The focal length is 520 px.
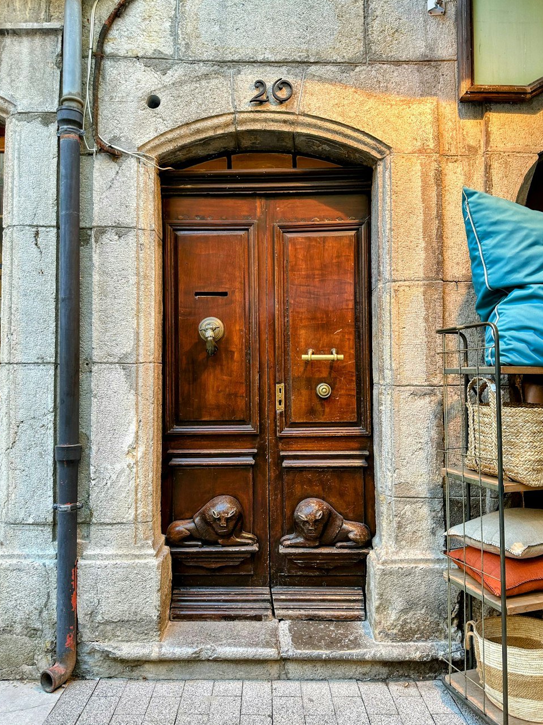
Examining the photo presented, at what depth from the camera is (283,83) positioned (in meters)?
3.13

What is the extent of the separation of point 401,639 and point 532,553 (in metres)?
1.00

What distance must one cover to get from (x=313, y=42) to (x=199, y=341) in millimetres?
1951

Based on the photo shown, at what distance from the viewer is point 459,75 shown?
3.12m

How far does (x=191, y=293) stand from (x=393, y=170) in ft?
4.82

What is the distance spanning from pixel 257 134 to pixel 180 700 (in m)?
3.26

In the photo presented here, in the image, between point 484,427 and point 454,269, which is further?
point 454,269

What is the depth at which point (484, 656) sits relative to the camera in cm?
261

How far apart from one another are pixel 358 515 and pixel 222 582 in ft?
3.20

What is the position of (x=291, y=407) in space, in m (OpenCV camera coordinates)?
(0.13, 0.29, 3.39)

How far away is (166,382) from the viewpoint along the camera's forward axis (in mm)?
3383

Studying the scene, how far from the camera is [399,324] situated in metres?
3.12

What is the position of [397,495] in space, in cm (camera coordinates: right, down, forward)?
(74, 79, 310)

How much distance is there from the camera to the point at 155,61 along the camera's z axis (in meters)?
3.16

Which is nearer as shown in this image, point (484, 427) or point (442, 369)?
point (484, 427)

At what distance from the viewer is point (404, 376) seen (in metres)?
3.11

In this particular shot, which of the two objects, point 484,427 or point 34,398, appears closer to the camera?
point 484,427

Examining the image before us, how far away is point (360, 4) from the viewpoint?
3.17 m

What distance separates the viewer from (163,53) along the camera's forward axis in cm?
316

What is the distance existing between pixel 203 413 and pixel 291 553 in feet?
3.44

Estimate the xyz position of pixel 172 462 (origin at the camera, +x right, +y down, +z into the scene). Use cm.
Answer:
(-64, 64, 337)
